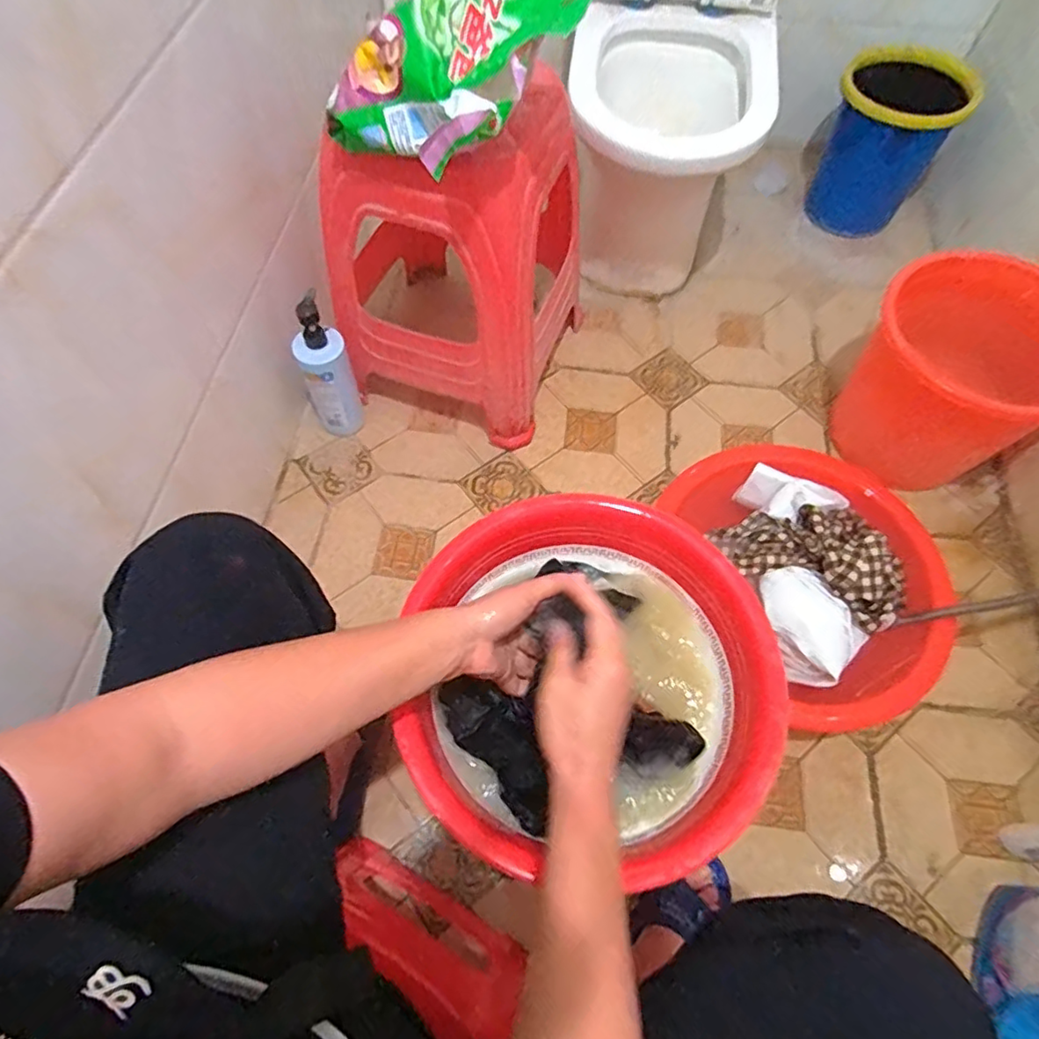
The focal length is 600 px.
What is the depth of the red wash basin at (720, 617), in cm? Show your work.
Opposite edges: (624, 502), (626, 892)
Physical span ~ 38.5 cm
Span in pixels = sqrt((626 - 624)**2 + (892 - 502)**2) = 390 px
Depth = focal length * physical span / span in pixels = 600 * 38.5 / 390 = 59.2 cm
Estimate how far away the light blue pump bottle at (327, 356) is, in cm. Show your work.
Opposite edges: (302, 298), (354, 434)
Physical span ~ 24.8 cm
Span in pixels = sqrt((354 - 302)**2 + (434 - 298)**2) = 146 px
Depth = focal length * physical span / span in pixels = 600 * 24.8 / 146 = 101.9 cm
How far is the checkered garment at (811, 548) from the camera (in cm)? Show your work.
Opposite edges: (706, 533), (897, 616)
Physical span ~ 31.1 cm
Span in pixels = sqrt((897 - 706)**2 + (616 - 533)**2) = 208 px
Depth = focal length * physical span / span in pixels = 600 * 31.1 / 208 = 89.7 cm
